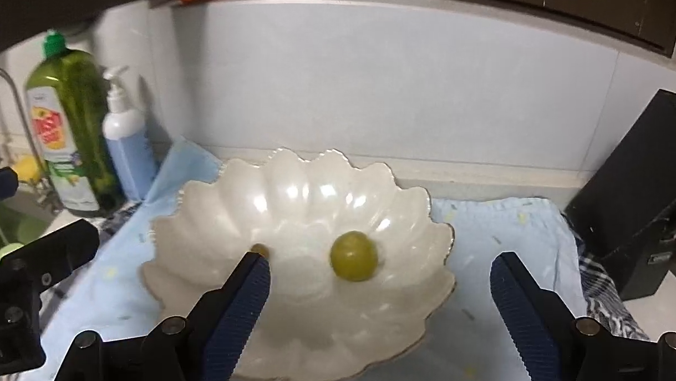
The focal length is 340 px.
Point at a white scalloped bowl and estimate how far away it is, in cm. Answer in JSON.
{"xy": [321, 327], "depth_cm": 27.7}
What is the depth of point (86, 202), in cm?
33.3
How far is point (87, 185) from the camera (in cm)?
32.3
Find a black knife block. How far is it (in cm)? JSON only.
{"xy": [654, 180], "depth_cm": 26.8}
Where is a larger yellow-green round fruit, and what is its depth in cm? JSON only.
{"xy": [352, 255], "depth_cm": 31.2}
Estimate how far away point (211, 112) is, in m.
0.40
